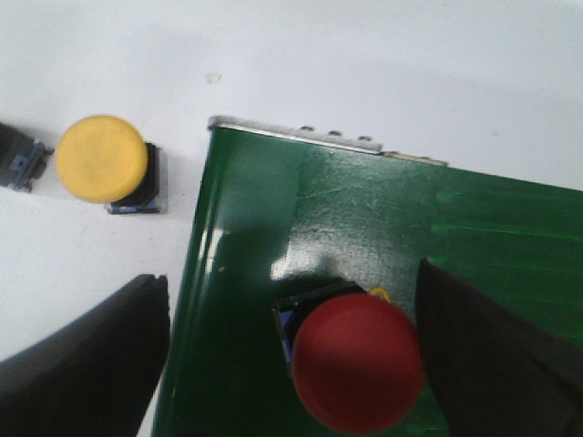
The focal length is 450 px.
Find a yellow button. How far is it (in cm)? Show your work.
Location: (102, 152)
Opposite edges: (56, 159), (147, 159)
Apparent span = 147 - 56 = 91 px
Real span: about 3.8 cm
Depth = focal length * real span / apparent span = 450 * 3.8 / 91 = 18.8 cm
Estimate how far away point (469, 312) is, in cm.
9.9
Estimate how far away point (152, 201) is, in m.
0.243
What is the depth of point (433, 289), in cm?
11.9
